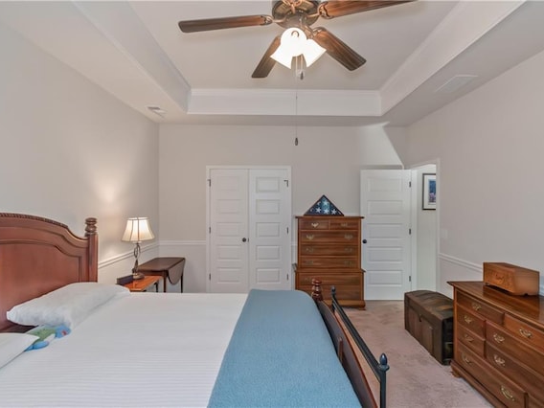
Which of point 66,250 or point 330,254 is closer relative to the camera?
point 66,250

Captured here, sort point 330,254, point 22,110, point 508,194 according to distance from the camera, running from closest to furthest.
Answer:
point 22,110 → point 508,194 → point 330,254

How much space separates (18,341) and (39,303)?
441 mm

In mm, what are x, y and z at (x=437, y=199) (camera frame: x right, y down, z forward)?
(2091, -56, 3619)

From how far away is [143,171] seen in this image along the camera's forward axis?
395 cm

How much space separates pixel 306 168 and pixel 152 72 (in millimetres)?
2463

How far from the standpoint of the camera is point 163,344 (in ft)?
5.08

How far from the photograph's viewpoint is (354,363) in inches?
51.9

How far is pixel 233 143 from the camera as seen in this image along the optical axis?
14.7 feet

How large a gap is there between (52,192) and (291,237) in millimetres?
2961

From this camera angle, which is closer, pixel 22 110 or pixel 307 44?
pixel 307 44

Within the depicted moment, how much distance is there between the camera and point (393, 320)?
3.61 metres

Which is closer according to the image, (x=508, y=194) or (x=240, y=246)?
(x=508, y=194)

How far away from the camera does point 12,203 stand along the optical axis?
78.4 inches

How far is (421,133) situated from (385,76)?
1.15m

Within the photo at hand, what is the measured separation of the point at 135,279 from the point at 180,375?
218 cm

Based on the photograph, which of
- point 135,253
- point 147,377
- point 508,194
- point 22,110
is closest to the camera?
point 147,377

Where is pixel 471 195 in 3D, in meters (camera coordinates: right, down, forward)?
(2.09, -0.09, 2.97)

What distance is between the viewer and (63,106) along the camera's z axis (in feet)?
8.00

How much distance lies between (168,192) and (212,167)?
2.54 ft

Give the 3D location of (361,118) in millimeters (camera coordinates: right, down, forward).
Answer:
(1223, -1167, 3935)

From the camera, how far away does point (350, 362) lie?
138 cm

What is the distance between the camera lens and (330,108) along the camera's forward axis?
383cm
